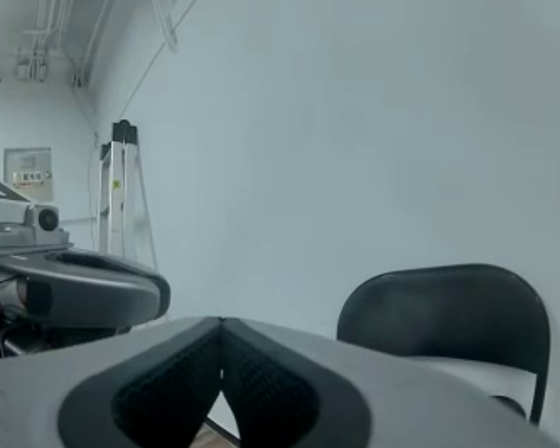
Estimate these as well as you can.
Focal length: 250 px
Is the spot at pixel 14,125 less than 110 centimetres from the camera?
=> No
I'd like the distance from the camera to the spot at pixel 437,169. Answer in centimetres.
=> 47.8 centimetres
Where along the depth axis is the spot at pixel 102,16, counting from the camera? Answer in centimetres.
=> 140.8 centimetres
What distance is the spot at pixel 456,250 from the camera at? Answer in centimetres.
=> 48.3 centimetres
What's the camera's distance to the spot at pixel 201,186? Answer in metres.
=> 1.007 metres
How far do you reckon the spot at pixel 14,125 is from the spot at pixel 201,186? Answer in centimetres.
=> 250.2 centimetres
